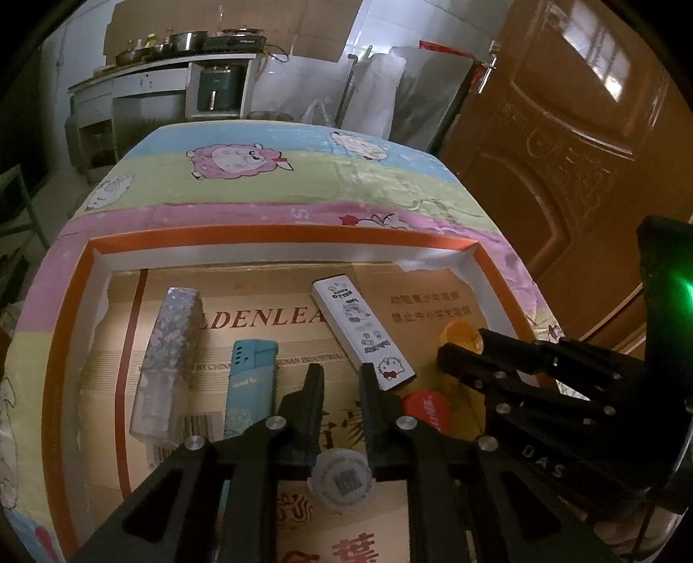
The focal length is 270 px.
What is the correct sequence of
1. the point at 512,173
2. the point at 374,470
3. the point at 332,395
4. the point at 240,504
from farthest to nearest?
the point at 512,173, the point at 332,395, the point at 374,470, the point at 240,504

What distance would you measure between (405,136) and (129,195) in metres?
1.431

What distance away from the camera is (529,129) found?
465 mm

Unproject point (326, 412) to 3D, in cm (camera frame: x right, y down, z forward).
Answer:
(-0.8, 5.3, 12.1)

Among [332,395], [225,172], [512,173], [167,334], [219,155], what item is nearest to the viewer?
[167,334]

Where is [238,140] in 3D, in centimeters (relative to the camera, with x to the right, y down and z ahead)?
(-14.2, -21.8, 29.0)

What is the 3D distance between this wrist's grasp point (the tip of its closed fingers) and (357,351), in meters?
0.013

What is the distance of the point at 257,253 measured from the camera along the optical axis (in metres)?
0.161

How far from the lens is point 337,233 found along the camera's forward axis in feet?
0.549

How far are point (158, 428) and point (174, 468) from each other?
3.8cm

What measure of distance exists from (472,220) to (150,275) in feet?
1.181

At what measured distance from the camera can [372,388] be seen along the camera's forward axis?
0.099 m

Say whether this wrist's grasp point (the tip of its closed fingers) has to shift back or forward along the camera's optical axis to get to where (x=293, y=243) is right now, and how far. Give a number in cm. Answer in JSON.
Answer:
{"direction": "forward", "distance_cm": 3.2}

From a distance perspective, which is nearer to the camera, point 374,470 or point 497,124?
point 374,470

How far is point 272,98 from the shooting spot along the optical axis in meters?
1.344

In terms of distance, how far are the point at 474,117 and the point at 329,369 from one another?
98.4cm

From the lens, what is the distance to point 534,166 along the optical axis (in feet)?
1.581

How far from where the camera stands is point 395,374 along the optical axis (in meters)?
0.130

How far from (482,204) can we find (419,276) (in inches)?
26.49

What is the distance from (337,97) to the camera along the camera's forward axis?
4.695ft

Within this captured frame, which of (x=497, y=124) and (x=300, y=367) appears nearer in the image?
(x=300, y=367)

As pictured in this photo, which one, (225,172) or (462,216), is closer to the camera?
(225,172)

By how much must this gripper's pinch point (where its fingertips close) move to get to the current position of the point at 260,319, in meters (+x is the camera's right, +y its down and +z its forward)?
(-0.046, -0.025, 0.014)

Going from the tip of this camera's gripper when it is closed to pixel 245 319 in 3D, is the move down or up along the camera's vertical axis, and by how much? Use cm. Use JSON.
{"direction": "up", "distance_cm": 2.5}

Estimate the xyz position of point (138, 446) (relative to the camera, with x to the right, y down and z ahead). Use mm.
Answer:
(-95, 66, 82)

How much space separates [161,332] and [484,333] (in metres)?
0.190

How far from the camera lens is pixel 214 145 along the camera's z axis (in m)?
0.271
